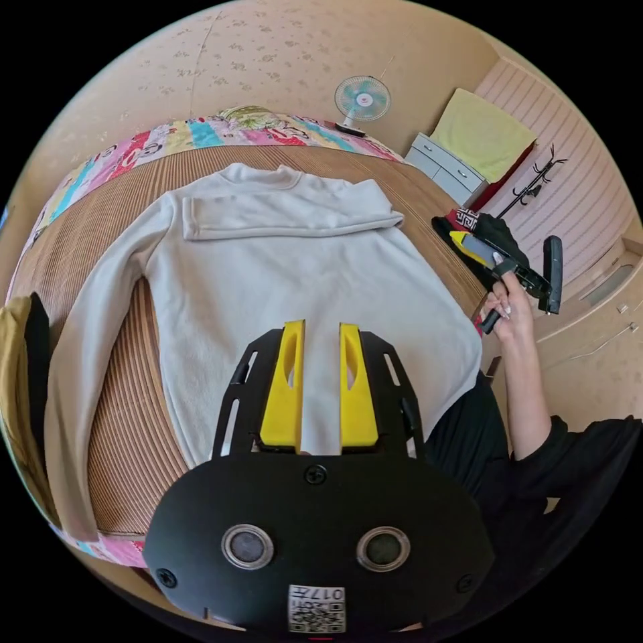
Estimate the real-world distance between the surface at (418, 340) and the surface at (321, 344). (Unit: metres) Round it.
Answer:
roughly 0.15 metres
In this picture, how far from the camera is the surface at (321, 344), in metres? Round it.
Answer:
That's 0.21 metres.
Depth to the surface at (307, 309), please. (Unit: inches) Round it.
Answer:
9 inches.
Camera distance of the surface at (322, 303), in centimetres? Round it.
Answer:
The surface at (322, 303) sits about 24 centimetres away.
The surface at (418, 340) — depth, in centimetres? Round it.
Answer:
The depth is 26 centimetres.
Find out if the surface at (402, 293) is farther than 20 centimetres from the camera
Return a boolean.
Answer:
true
